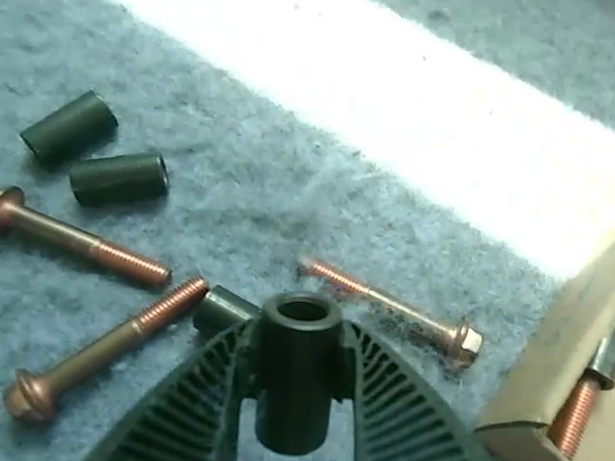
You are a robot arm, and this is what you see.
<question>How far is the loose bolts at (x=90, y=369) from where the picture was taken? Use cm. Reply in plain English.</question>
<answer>The camera sees the loose bolts at (x=90, y=369) at a depth of 17.5 cm.</answer>
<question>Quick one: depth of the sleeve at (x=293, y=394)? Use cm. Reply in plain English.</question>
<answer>Along the camera's viewing axis, the sleeve at (x=293, y=394) is 11.4 cm out.</answer>
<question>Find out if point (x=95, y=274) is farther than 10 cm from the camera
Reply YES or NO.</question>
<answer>YES</answer>
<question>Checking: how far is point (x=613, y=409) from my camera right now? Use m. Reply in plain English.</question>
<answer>From where the picture was taken, point (x=613, y=409) is about 0.187 m away.</answer>
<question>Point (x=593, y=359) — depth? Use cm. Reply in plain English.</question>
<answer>In this image, the depth of point (x=593, y=359) is roughly 17.9 cm.</answer>
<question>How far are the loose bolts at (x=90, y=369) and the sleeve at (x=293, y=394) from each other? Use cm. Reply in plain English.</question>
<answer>The segment joining the loose bolts at (x=90, y=369) and the sleeve at (x=293, y=394) has a length of 9.3 cm.</answer>
